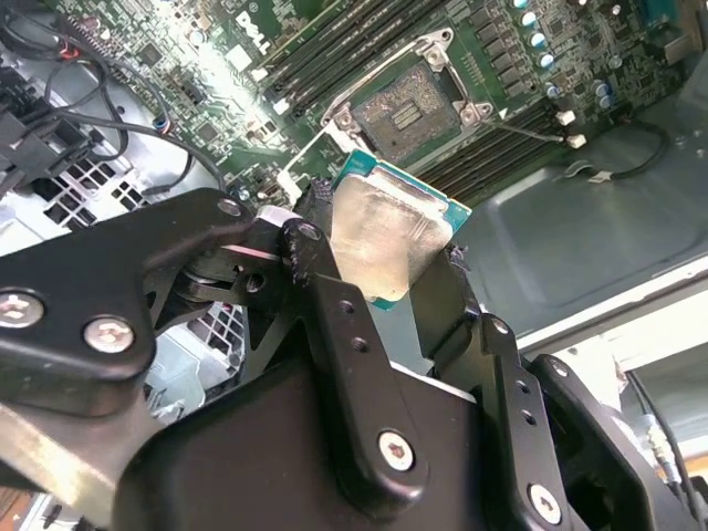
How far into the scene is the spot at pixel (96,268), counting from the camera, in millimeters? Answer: 69
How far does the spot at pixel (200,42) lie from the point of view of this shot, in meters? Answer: 0.279
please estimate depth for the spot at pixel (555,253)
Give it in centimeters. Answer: 26.1
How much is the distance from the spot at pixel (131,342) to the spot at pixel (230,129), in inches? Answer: 10.9
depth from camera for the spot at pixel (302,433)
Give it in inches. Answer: 2.6
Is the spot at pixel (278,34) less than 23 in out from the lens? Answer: yes
